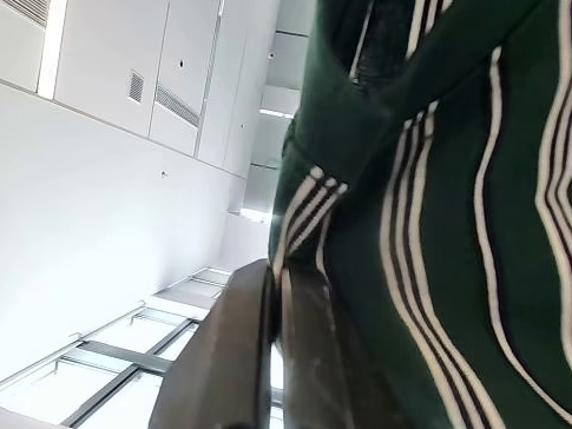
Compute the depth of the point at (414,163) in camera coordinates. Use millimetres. 101 mm
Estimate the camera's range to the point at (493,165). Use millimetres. 106 mm
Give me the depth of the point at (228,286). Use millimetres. 76 mm
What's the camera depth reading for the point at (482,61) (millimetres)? 102 mm
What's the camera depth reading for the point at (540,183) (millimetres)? 108 mm
